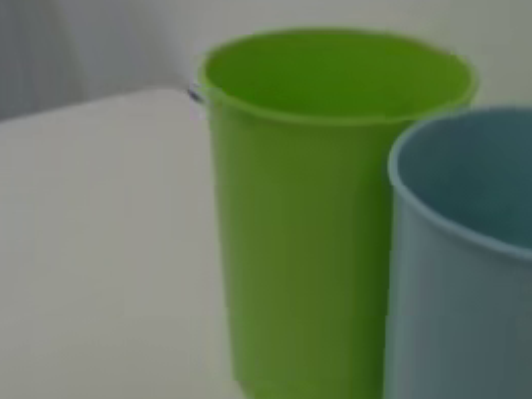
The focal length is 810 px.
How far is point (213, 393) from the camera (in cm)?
57.1
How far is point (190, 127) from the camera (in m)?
0.943
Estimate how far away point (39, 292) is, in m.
0.662
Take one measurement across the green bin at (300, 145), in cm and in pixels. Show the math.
Actual span ≈ 26.0 cm
Edge pixels: (245, 393), (352, 30)
Span in the image = sqrt((352 - 245)^2 + (393 - 30)^2) = 378 px
